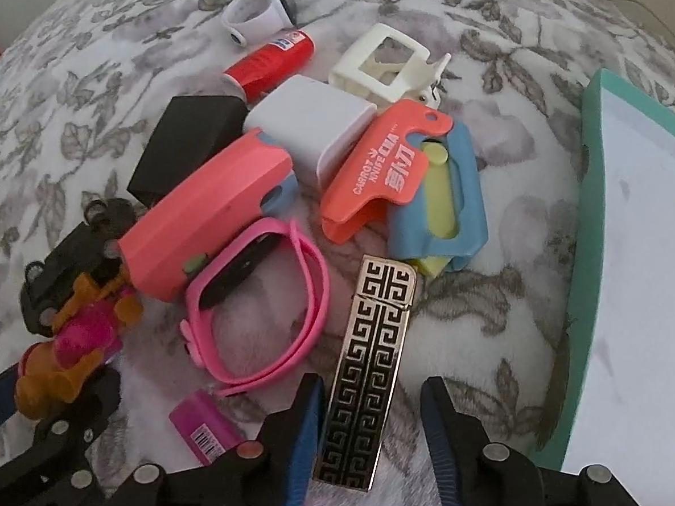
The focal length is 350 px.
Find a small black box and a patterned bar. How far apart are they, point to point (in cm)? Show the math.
Small black box: pixel (197, 128), depth ≈ 12.2 cm
Patterned bar: pixel (386, 284), depth ≈ 12.0 cm
Difference in the image plane ≈ 10.2 cm
Depth difference = 12.2 - 12.0 = 0.2 cm
Distance = √(difference in the image plane² + depth difference²) = √(10.2² + 0.2²) = 10.2 cm
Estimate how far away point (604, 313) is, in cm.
13.2
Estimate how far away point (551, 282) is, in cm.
13.8
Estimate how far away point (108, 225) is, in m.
0.120
